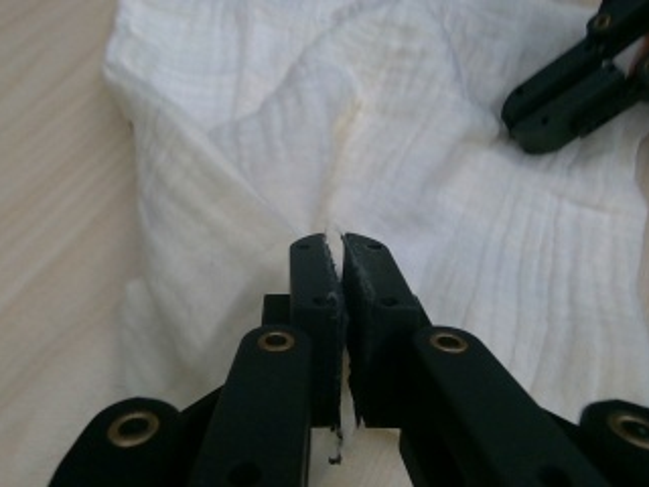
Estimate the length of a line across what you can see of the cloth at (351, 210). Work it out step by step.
Physical size ≈ 20.2 cm
Edges: (140, 210), (643, 210)
Size in the image = 643 − 140 = 503 px
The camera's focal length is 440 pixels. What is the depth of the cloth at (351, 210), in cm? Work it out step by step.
Depth = focal length × physical size / size in the image = 440 × 20.2 / 503 = 17.7 cm
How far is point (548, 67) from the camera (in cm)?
18.4
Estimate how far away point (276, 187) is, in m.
0.169
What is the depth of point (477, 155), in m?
0.192
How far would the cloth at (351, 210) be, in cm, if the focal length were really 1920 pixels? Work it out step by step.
Depth = focal length × physical size / size in the image = 1920 × 20.2 / 503 = 77.1 cm
